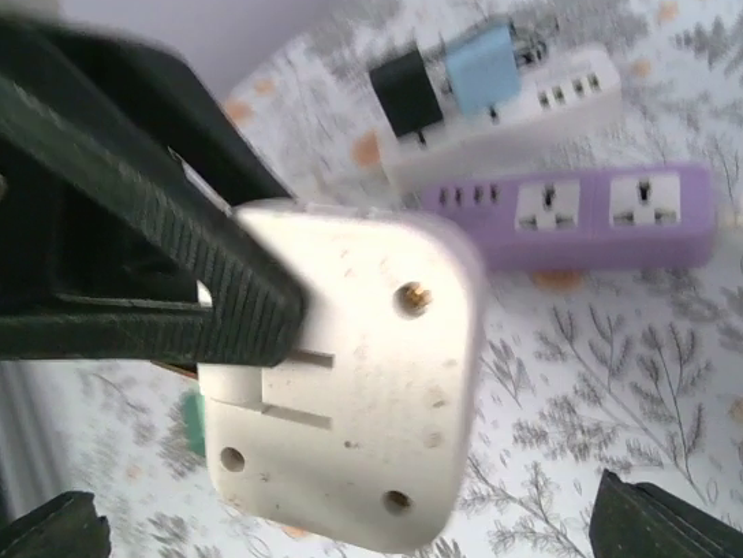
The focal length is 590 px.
Distance from the claw tips to the white square adapter at (336, 427) is estimated at 2 centimetres.
